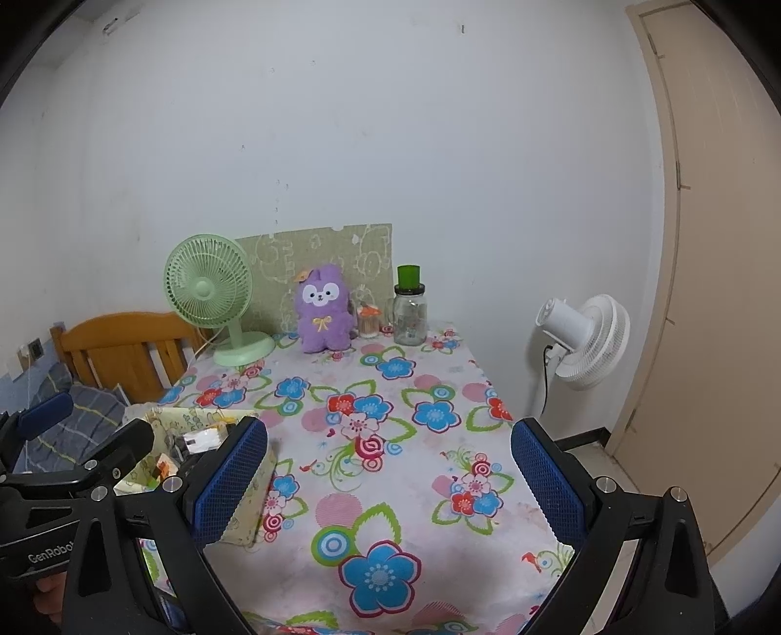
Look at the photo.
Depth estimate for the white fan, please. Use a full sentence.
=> From the lens, the white fan is about 67.7 cm away.
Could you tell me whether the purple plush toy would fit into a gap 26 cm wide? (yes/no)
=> yes
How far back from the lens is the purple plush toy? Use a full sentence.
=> The picture puts the purple plush toy at a depth of 69.7 cm.
